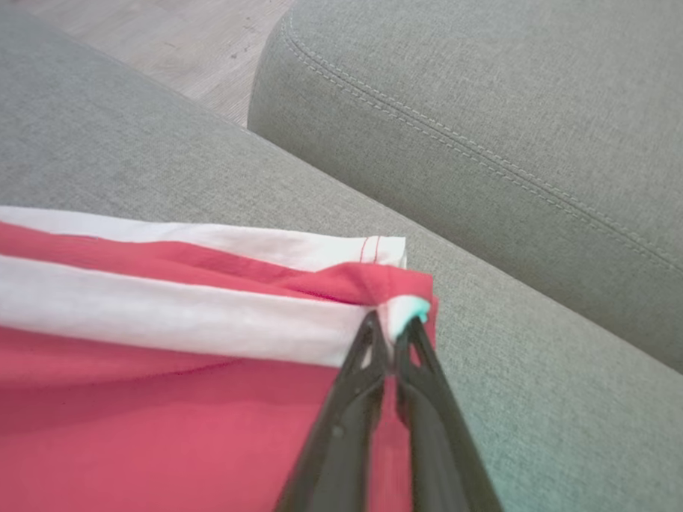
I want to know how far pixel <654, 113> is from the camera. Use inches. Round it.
10

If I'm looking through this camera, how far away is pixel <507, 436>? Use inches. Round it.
5

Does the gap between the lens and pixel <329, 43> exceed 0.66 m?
No.

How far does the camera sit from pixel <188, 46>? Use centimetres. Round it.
80

